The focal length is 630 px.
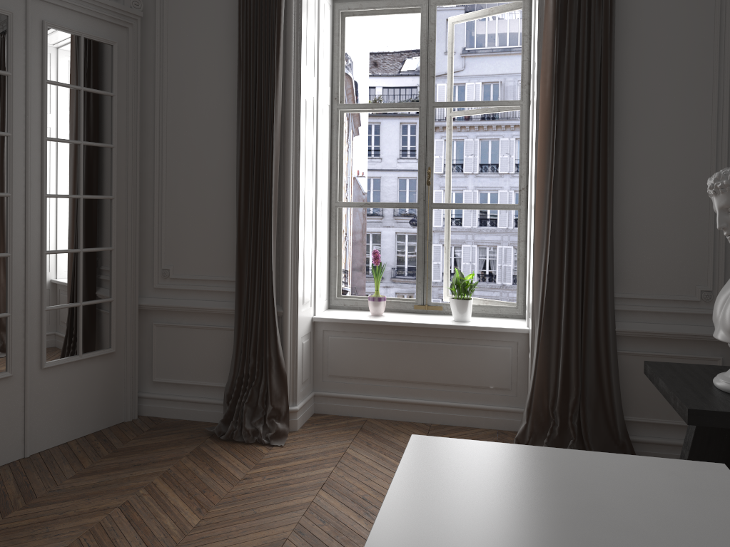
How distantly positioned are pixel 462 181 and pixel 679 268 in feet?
12.8

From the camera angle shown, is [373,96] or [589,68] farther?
[373,96]

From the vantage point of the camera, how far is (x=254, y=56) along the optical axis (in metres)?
3.98

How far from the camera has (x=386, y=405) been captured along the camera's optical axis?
14.6 ft

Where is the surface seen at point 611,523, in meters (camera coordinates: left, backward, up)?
(-0.56, -1.49, -0.57)

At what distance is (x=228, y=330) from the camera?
14.1 ft

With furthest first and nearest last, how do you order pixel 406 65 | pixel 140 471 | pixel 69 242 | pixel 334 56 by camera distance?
pixel 406 65 > pixel 334 56 > pixel 69 242 > pixel 140 471

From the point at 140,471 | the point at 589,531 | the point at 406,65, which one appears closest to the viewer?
the point at 589,531

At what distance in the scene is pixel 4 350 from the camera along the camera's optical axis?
3547mm

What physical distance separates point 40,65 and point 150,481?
2414mm

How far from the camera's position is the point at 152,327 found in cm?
442

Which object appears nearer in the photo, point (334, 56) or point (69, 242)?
point (69, 242)

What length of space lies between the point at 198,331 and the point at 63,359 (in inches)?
33.0

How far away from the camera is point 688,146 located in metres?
3.56

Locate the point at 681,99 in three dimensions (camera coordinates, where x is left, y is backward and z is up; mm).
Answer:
(-1807, -3537, 994)

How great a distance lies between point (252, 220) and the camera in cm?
408

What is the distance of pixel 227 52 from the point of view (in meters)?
4.11

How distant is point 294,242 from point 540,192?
1578 mm

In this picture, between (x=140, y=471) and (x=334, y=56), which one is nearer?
(x=140, y=471)

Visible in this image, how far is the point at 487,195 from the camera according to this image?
7284 mm

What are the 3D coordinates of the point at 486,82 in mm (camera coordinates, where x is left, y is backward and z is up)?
(-1406, -7156, 2213)

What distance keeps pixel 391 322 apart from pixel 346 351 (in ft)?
1.33

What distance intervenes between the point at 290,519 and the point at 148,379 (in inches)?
73.4
